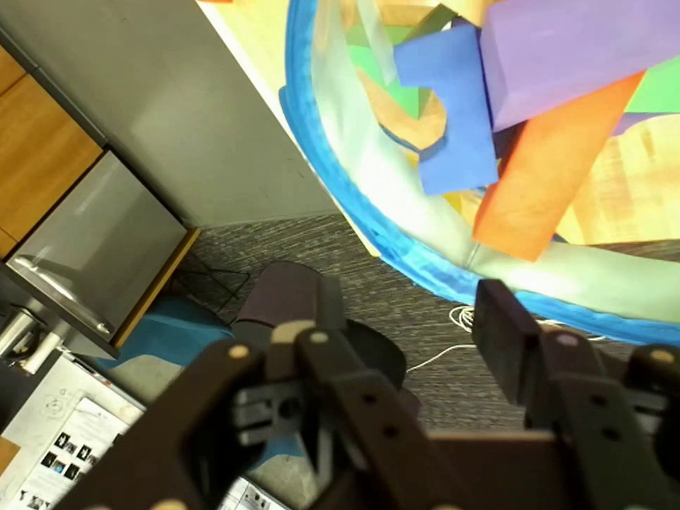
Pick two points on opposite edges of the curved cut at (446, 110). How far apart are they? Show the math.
Real size ≈ 8.2 cm
Opposite edges: (434, 33), (460, 190)
Apparent size = √((460 − 434)² + (190 − 33)²) = 159 px
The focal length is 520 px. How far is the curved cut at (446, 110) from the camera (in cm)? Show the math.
Depth = focal length × real size ÷ apparent size = 520 × 8.2 ÷ 159 = 26.8 cm
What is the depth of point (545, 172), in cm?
25.2
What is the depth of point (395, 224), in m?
0.292
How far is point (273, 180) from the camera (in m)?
2.092
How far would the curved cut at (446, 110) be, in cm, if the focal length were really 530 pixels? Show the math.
Depth = focal length × real size ÷ apparent size = 530 × 8.2 ÷ 159 = 27.3 cm
